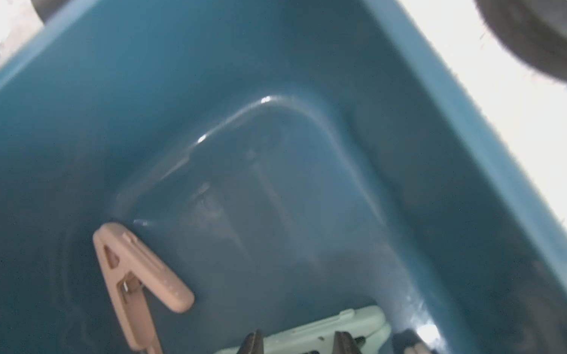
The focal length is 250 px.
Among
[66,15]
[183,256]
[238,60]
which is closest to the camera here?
[66,15]

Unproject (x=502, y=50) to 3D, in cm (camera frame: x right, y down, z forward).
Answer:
(9.2, -4.9, 10.6)

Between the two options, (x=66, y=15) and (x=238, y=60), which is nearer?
(x=66, y=15)

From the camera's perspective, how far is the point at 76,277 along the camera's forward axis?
126 mm

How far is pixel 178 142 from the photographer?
0.427 ft

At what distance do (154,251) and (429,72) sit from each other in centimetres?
13.8

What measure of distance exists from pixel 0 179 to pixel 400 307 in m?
0.158

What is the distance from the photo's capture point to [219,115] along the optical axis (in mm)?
127

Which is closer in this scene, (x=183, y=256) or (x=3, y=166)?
(x=3, y=166)

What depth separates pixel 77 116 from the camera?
0.099 metres

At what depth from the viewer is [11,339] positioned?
3.89 inches

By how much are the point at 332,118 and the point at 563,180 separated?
95 millimetres

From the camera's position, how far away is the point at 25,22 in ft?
0.604

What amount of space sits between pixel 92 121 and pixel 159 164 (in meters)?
0.035

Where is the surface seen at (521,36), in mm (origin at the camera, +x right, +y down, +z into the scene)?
(94, -51, 99)

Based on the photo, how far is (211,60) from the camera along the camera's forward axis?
0.333 feet

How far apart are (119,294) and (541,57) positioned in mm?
204

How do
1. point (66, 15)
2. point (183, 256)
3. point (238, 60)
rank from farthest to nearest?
point (183, 256), point (238, 60), point (66, 15)

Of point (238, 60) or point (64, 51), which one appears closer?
point (64, 51)

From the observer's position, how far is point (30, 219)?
0.360 ft

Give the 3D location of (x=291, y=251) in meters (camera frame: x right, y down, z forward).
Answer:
(0.004, 0.033, 0.115)

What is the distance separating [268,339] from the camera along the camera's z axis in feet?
0.354

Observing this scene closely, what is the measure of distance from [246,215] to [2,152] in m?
0.087
